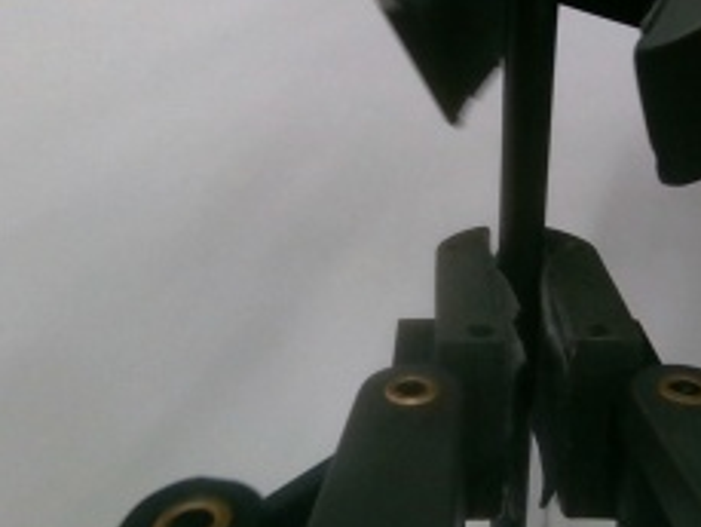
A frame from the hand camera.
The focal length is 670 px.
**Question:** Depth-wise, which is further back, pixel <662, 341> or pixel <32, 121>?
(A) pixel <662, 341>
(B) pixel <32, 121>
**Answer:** B

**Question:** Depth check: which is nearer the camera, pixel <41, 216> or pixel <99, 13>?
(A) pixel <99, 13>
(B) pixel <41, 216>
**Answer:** B

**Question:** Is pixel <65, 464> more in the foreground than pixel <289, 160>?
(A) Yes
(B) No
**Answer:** A

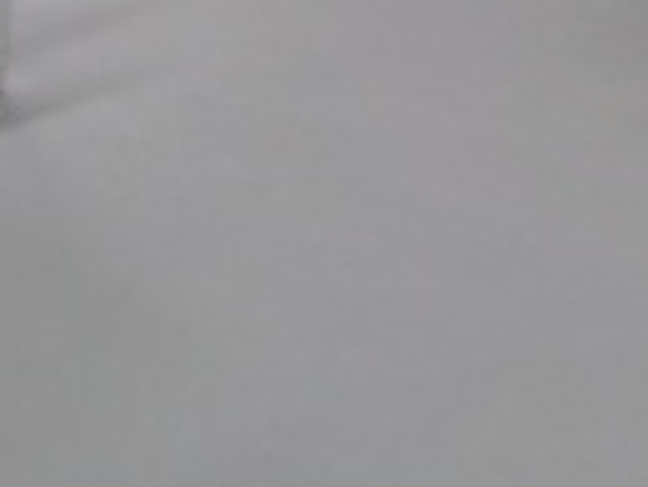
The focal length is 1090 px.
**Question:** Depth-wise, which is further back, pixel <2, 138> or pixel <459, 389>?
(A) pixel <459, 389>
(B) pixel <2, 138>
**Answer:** B

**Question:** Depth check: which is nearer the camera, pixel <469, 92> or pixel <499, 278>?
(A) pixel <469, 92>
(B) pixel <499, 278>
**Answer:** B

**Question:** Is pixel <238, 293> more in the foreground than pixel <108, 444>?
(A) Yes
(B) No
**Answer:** B

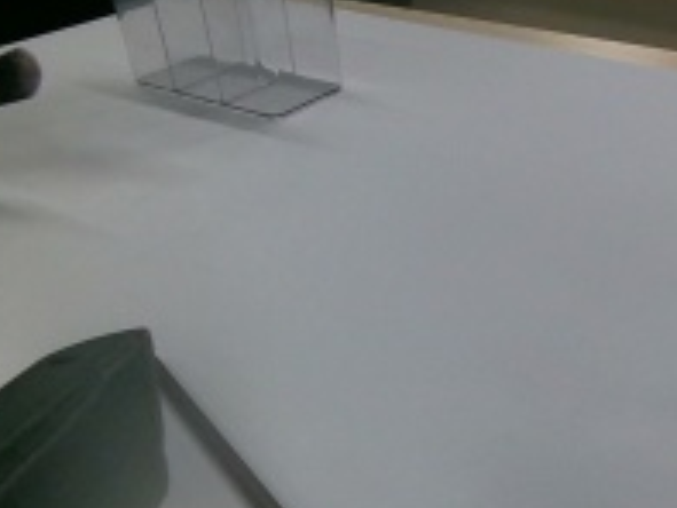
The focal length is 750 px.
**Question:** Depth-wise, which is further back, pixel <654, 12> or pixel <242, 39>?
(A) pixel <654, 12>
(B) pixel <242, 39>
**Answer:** A

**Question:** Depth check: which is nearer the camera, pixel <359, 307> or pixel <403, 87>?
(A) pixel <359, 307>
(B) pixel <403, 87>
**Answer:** A

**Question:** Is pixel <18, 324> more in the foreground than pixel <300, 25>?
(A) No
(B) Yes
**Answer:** B

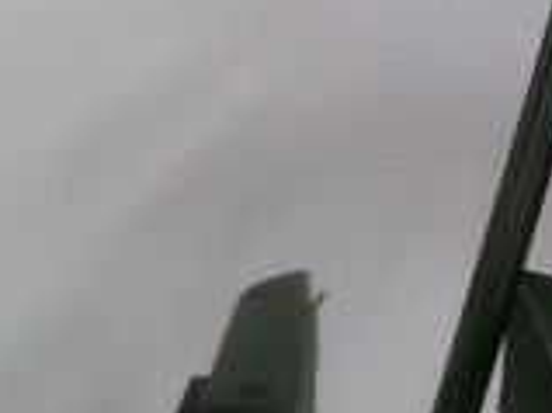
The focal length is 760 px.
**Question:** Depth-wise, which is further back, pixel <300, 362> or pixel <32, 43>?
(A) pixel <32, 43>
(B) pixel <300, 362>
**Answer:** A

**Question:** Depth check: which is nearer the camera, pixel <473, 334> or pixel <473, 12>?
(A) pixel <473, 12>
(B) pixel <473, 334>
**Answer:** B

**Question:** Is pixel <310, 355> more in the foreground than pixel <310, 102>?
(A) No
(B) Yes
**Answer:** B

